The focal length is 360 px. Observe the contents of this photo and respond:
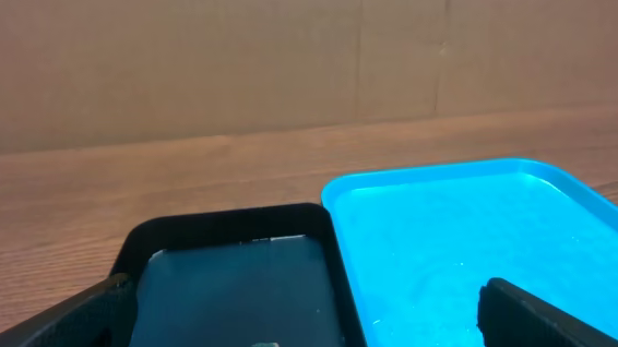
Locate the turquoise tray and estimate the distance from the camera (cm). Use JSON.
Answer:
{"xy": [461, 232], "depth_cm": 36.5}

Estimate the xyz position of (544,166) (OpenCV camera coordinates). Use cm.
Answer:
(29.8, -0.9, 44.5)

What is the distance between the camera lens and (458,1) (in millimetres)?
561

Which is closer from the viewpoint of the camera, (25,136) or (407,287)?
(407,287)

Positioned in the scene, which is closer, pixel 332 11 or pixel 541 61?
pixel 332 11

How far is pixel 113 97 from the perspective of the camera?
0.570 metres

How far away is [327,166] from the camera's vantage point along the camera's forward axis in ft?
1.656

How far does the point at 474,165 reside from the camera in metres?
0.456

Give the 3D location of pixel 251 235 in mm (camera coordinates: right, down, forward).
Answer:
(-57, 61, 356)

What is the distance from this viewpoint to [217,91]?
1.920 feet

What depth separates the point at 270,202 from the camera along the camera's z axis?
1.414 feet

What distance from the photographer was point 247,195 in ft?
1.460

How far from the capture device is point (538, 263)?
12.75 inches

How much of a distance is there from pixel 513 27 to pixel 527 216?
378 mm

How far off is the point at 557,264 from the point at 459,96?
39.4cm

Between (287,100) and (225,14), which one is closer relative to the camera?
(225,14)

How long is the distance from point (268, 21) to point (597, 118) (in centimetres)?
59.0

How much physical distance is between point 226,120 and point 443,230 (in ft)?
1.317
